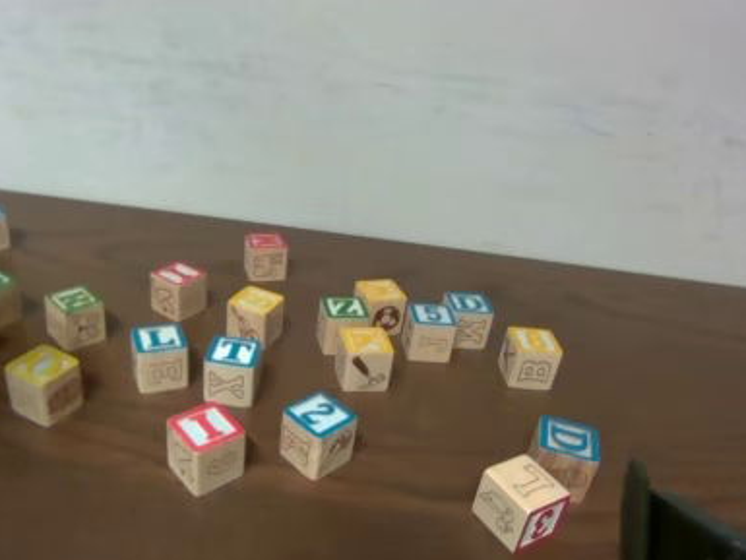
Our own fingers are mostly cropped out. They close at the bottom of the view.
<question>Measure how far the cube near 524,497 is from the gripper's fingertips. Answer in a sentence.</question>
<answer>From the end effector fingertips to the cube near 524,497 it is 0.233 m.</answer>
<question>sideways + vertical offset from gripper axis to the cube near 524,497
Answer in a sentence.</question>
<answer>Move the gripper 0.105 m to the right and 0.125 m down.</answer>
